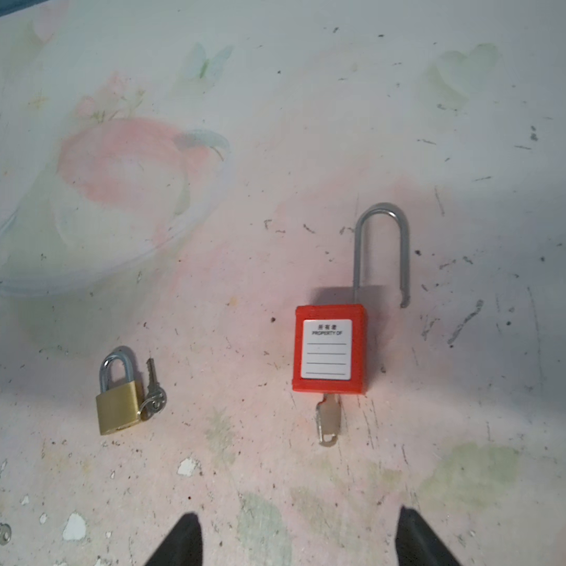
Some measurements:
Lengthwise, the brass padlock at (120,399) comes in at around 0.054 m.
